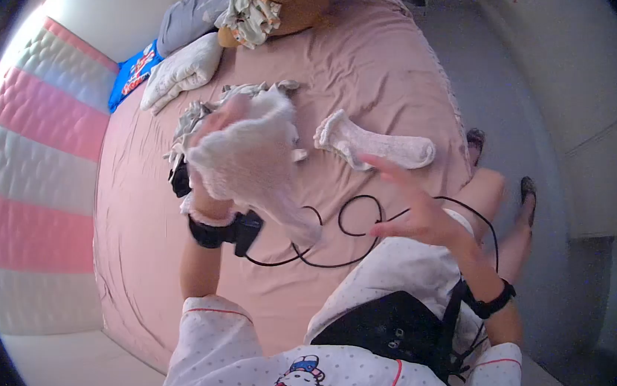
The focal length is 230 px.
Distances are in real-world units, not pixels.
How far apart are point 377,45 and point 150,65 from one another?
1133mm

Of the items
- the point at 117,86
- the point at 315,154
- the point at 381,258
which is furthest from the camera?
the point at 117,86

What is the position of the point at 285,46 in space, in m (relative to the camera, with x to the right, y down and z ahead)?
(-0.084, -0.503, 0.667)

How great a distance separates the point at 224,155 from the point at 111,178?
1.167 m

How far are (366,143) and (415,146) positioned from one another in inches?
4.48

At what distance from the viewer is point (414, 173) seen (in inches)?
18.91

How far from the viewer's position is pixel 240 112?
171 mm

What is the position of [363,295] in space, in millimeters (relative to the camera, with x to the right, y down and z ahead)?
(97, 181, 368)

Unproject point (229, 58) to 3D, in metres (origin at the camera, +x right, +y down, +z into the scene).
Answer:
(-0.315, -0.525, 0.741)

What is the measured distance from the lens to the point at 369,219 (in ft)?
1.639

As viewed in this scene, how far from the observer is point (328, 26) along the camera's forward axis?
62.7 centimetres

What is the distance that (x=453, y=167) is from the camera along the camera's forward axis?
0.462 meters

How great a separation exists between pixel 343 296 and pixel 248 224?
239 mm

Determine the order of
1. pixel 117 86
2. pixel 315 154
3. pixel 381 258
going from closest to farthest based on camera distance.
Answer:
1. pixel 381 258
2. pixel 315 154
3. pixel 117 86

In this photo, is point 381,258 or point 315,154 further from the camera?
point 315,154

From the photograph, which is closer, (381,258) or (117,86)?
(381,258)

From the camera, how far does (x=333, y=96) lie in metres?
0.591

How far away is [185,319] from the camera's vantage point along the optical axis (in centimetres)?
25.5

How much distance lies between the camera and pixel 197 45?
0.700m

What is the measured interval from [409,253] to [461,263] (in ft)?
0.429

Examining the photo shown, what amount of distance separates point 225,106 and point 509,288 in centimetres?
40.8

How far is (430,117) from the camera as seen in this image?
1.670 ft
